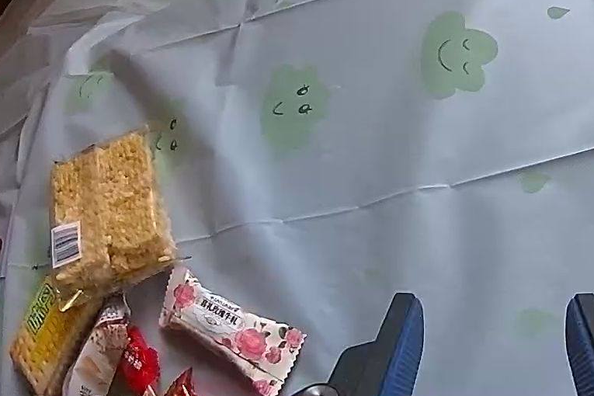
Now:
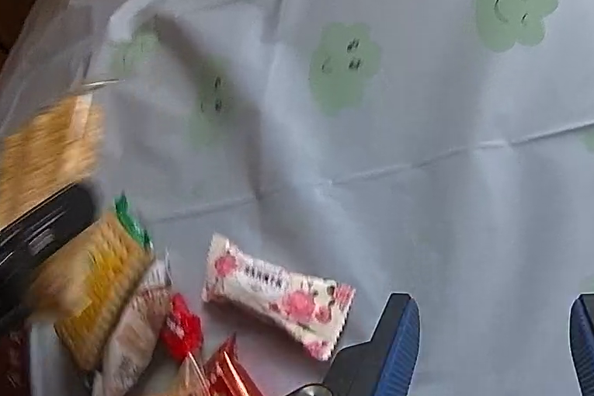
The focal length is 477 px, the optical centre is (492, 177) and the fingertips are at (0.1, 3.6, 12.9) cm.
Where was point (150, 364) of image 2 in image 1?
out of view
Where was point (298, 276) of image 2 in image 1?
[251, 315]
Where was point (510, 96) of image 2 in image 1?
[451, 141]
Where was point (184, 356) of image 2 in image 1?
[143, 388]
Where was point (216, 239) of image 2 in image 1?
[176, 268]
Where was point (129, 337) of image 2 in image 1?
[88, 369]
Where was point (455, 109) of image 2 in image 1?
[399, 153]
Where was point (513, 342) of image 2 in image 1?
[458, 372]
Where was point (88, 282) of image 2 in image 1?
[47, 313]
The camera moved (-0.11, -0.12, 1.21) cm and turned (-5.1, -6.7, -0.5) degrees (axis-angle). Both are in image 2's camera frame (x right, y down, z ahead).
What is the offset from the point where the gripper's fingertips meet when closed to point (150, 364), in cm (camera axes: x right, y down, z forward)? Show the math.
Same point in image 1: out of view, so can't triangulate
Depth by eye ≈ 18.5 cm
Right of the camera ≈ -17.6 cm
Down from the camera ≈ 9.6 cm
From the fingertips = (right, down, depth) - fingertips = (-17.6, 9.6, 18.5) - (0.1, 3.6, 12.9) = (-17.7, 6.0, 5.6) cm
Between the fingers? no
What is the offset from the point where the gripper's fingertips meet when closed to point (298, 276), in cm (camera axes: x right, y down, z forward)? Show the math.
Same point in image 1: (251, 315)
Lens distortion: too large to triangulate
Depth by eye ≈ 18.9 cm
Right of the camera ≈ -8.3 cm
Down from the camera ≈ 4.2 cm
From the fingertips = (right, down, depth) - fingertips = (-8.3, 4.2, 18.9) - (0.1, 3.6, 12.9) = (-8.4, 0.6, 6.0) cm
Between the fingers? no
